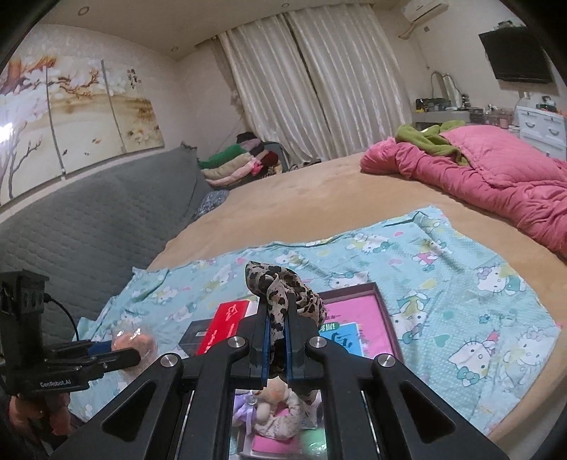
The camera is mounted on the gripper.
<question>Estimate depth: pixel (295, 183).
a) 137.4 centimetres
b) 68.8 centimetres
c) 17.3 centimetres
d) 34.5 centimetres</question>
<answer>a) 137.4 centimetres</answer>
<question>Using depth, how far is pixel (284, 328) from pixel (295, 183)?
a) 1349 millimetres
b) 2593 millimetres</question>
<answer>a) 1349 millimetres</answer>
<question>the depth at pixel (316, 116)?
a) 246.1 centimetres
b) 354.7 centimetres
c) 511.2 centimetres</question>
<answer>a) 246.1 centimetres</answer>
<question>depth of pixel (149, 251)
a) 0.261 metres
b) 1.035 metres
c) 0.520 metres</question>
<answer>b) 1.035 metres</answer>
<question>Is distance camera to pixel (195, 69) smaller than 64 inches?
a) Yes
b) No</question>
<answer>b) No</answer>
